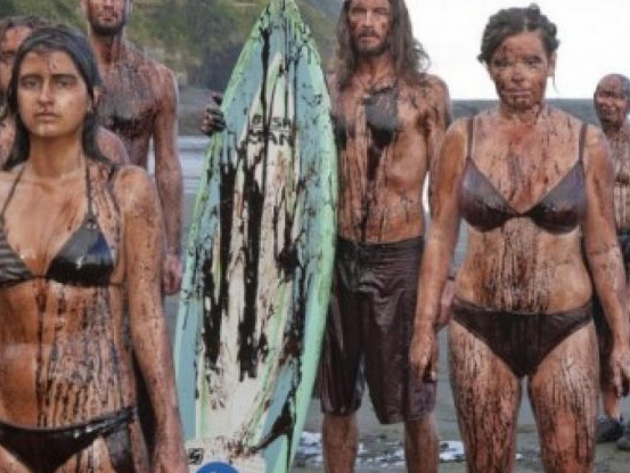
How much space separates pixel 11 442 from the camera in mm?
3227

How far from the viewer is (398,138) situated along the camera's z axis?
5.62 metres

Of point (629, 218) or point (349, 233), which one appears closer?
point (349, 233)

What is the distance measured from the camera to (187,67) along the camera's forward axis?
71425mm

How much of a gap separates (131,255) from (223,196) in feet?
9.38

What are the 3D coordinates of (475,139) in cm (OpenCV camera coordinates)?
(58, -35, 450)

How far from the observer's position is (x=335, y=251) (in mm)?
5712

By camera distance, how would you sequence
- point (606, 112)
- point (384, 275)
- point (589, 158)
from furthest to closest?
1. point (606, 112)
2. point (384, 275)
3. point (589, 158)

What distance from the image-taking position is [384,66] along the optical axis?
573 centimetres

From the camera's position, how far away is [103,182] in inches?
132

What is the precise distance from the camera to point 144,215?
132 inches

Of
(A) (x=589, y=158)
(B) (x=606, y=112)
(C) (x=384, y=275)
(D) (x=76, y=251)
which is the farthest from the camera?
(B) (x=606, y=112)

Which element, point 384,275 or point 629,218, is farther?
point 629,218

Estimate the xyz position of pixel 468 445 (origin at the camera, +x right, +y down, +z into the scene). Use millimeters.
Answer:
(540, 732, 4415)

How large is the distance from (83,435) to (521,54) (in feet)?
6.97

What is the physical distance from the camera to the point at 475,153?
4479 mm

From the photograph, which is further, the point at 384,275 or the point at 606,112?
the point at 606,112

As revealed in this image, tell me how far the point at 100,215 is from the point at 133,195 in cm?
11

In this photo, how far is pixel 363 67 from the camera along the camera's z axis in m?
5.77

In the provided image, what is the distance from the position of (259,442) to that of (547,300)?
6.23 feet

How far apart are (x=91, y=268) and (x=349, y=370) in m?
2.60

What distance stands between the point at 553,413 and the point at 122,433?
1615mm

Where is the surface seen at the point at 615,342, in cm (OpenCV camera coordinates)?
(104, 37, 430)
